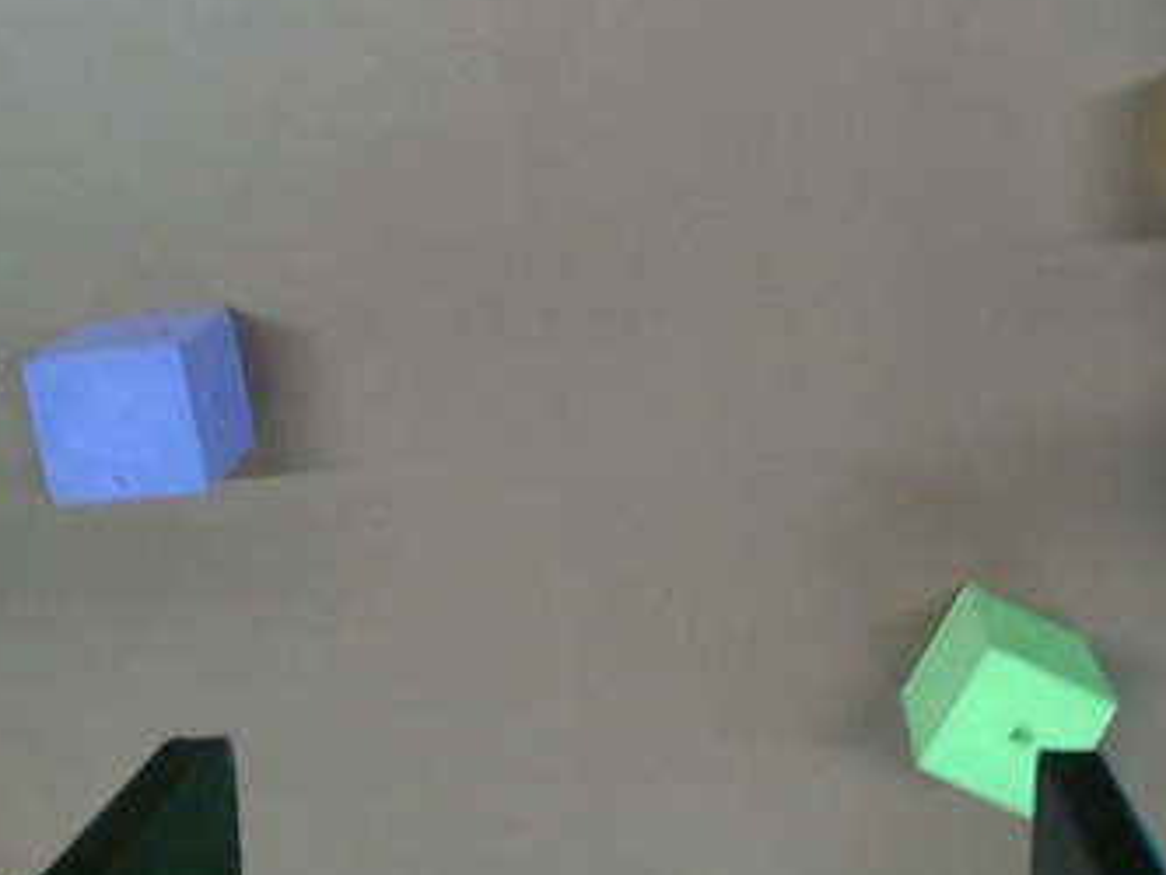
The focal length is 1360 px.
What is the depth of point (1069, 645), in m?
0.578
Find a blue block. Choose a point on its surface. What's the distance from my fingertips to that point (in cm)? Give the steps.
Where the fingertips would meet: pixel (647, 778), depth ≈ 16.4 cm
Blue block: pixel (141, 411), depth ≈ 51.7 cm
Forward = object depth − fingertip depth = 51.7 − 16.4 = 35.3 cm
Right of the fingertips ≈ -21.7 cm
Down from the fingertips ≈ -1.2 cm
Straight-line distance = √(forward² + right² + down²) = √(35.3² + (-21.7)² + (-1.2)²) = 41.5 cm
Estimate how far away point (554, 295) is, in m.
0.563
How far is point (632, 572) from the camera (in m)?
0.590
